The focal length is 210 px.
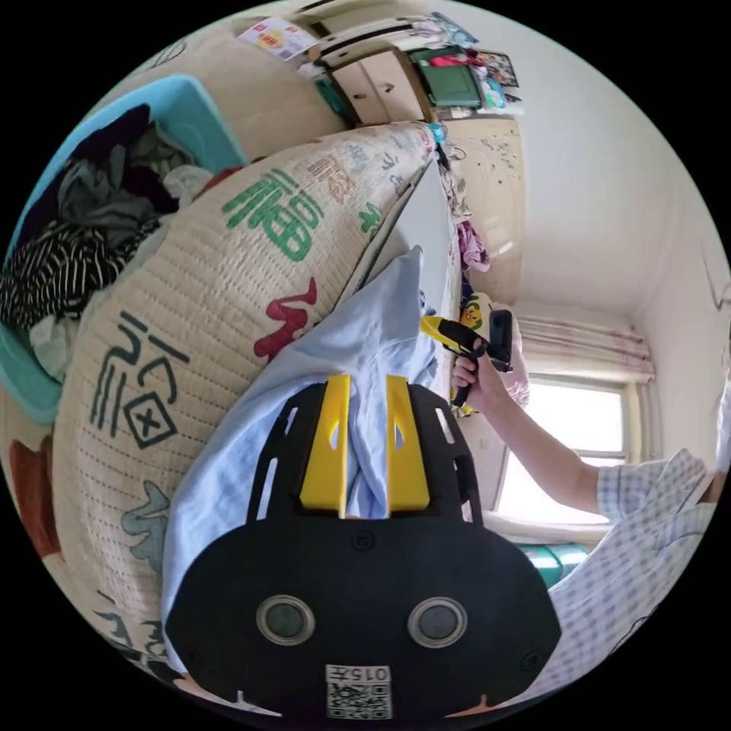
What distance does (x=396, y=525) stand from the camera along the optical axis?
49mm

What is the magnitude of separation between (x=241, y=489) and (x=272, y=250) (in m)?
0.204

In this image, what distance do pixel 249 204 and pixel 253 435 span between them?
198mm

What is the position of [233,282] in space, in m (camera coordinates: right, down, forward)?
(-0.100, -0.068, 0.133)

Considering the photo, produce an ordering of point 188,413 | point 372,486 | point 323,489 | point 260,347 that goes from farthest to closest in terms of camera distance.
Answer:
point 372,486 > point 260,347 > point 188,413 > point 323,489

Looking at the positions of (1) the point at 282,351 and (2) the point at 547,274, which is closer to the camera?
(1) the point at 282,351

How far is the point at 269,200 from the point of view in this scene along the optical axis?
0.150m

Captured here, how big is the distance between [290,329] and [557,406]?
2610 mm

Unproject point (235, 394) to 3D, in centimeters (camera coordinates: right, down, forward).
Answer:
(-9.8, 1.7, 14.2)

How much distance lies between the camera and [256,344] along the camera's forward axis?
157mm

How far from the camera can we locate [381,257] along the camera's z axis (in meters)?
0.309

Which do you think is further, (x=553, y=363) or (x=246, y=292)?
(x=553, y=363)

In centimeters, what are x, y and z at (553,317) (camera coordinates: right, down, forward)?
(199.4, -59.3, 172.5)

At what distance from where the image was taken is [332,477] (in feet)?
0.224

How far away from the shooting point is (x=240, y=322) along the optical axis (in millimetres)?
143

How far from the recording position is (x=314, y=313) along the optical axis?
21.6 centimetres

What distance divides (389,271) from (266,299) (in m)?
0.217

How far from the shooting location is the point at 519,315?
6.156 ft

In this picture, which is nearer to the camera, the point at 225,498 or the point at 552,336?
the point at 225,498

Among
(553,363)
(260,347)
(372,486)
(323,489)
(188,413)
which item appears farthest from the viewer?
(553,363)

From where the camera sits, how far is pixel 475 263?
1.536 metres

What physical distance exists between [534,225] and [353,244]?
7.332ft

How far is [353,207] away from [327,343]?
0.221m
